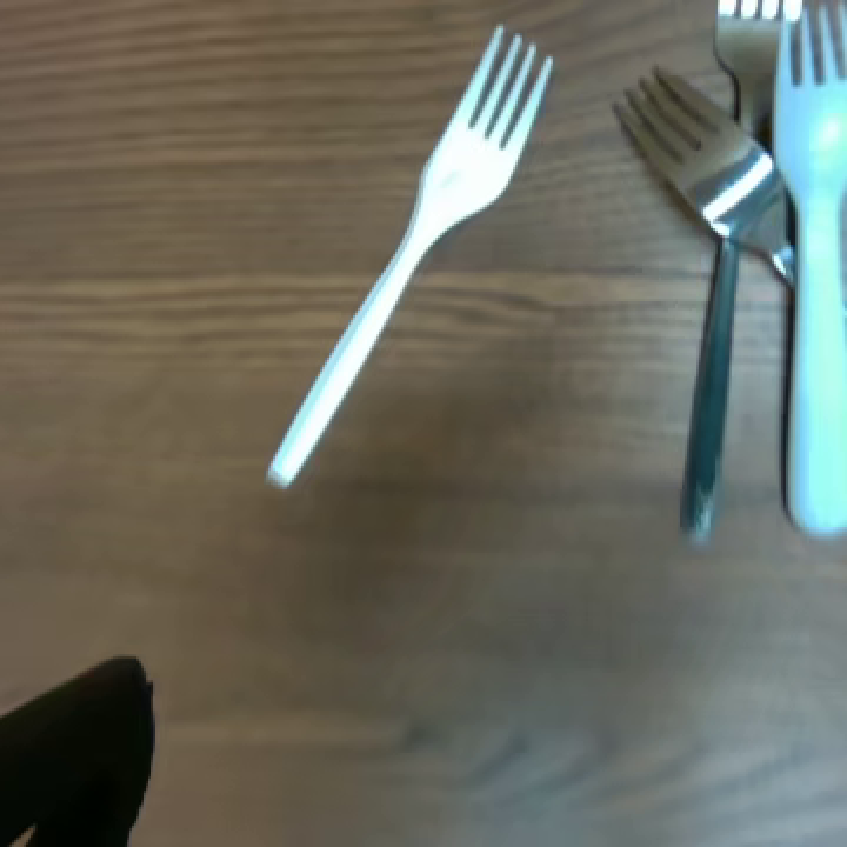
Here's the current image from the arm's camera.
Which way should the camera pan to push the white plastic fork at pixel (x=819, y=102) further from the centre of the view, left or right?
left
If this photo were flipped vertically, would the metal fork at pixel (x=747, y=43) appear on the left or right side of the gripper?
right
